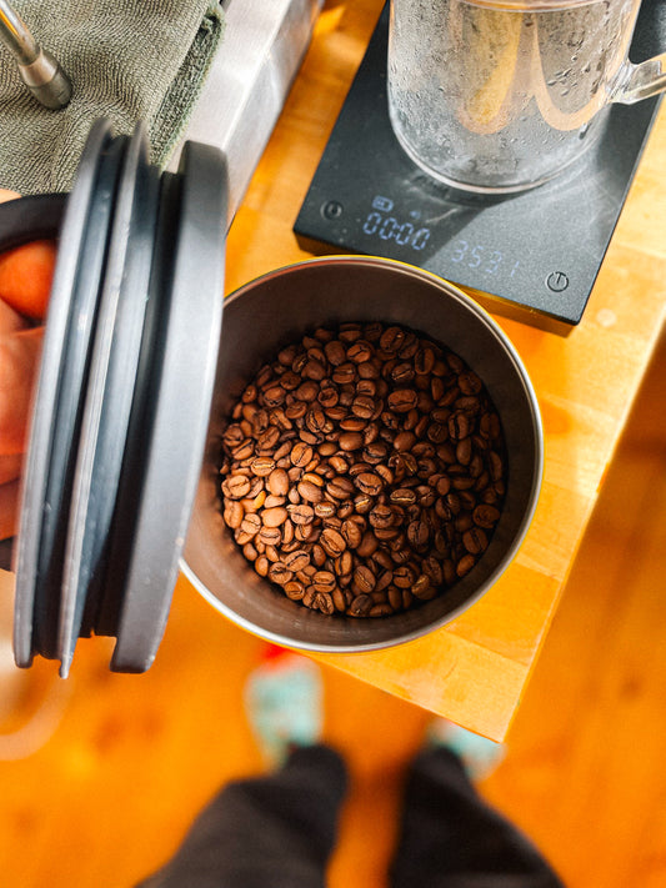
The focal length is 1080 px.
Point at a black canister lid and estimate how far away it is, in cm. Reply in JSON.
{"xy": [120, 399], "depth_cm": 24.1}
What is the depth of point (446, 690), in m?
0.339
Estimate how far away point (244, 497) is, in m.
0.337
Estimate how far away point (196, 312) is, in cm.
23.5
